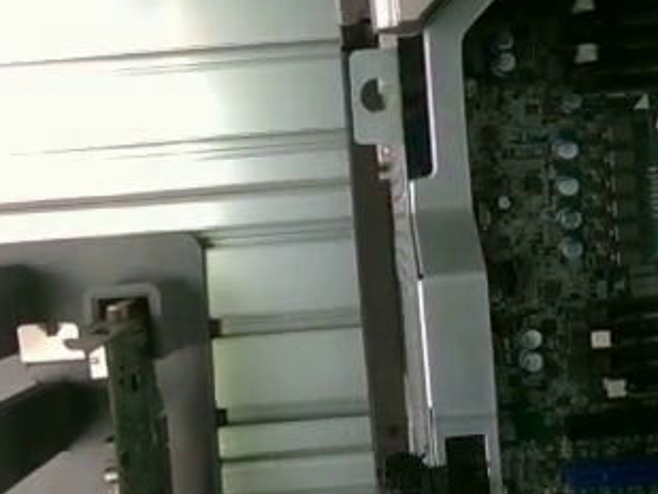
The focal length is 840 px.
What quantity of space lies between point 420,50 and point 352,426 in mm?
206

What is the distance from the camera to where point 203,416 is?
1.233 ft

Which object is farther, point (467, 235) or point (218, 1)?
point (218, 1)

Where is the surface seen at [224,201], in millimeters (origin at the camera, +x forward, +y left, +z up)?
(376, 46, 20)

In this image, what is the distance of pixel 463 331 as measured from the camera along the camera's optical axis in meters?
0.20

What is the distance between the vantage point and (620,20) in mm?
340

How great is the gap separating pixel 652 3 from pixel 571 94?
0.05 meters

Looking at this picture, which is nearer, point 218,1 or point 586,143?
point 586,143

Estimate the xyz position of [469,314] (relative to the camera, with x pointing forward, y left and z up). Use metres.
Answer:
(0.203, -0.034, -0.016)

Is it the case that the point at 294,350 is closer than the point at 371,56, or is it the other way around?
the point at 371,56

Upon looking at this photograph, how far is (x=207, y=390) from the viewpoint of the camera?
37.5 cm

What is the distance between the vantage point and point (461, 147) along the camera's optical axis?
0.22 m

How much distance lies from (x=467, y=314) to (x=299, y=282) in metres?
0.18

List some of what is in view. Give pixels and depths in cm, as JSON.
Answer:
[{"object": "gpu", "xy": [141, 441], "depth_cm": 31.9}]

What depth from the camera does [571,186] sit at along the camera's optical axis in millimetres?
340

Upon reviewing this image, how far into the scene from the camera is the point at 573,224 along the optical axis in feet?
1.12

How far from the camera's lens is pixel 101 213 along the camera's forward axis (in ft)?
1.25

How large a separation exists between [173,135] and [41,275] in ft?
0.28
